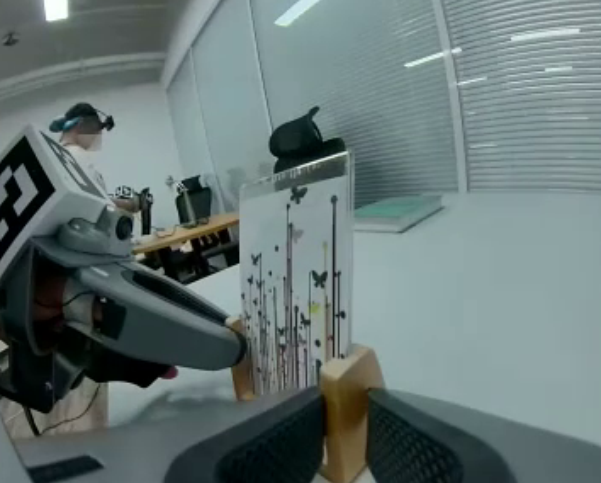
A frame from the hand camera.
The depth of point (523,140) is 579 millimetres.
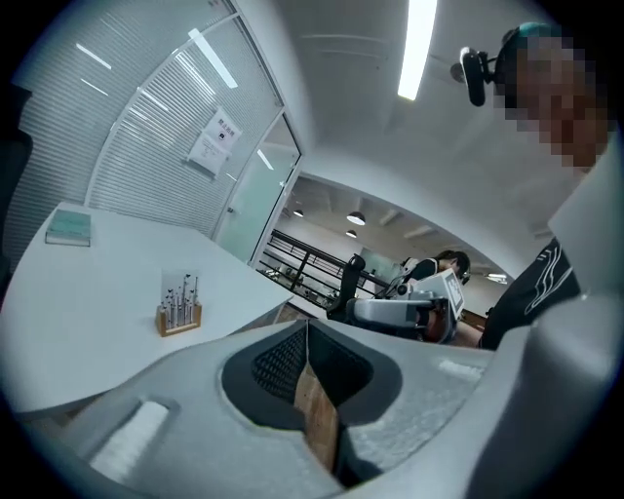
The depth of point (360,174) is 2104 millimetres.
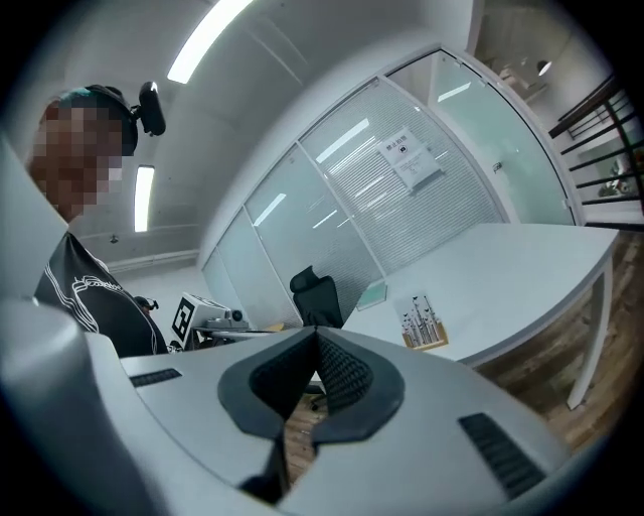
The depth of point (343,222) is 1326 millimetres.
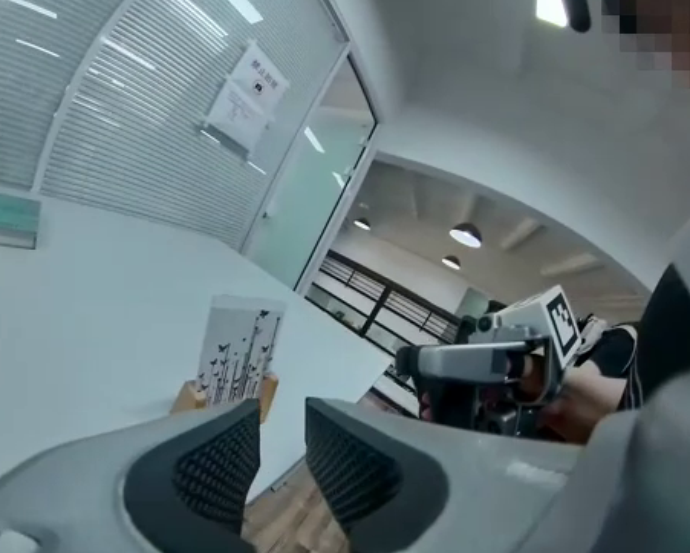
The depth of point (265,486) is 153 millimetres.
